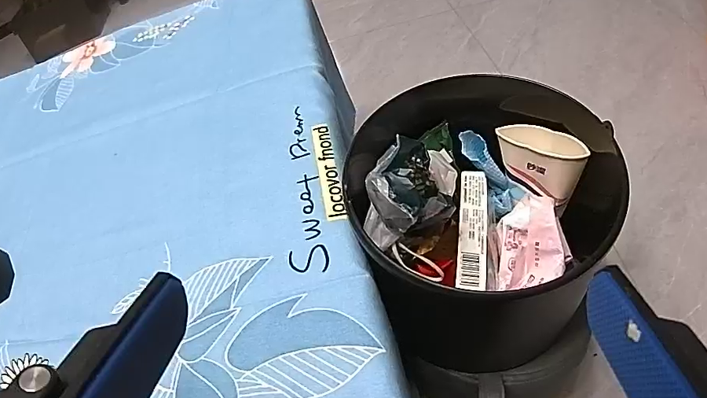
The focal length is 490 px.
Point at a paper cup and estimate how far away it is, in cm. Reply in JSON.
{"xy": [544, 160], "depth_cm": 40.7}
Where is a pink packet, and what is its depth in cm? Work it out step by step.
Position in the image: (529, 246)
Edges: (496, 241), (564, 240)
Size in the image = √((564 - 496)² + (241 - 240)²) = 68 px
True size ≈ 5.6 cm
Distance from the camera = focal length · true size / size in the image = 490 · 5.6 / 68 = 40.4 cm
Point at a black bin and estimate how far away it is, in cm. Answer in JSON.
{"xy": [603, 175], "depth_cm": 36.5}
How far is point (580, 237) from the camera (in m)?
0.388
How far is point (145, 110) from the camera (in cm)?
49.2
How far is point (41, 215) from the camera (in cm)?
40.2
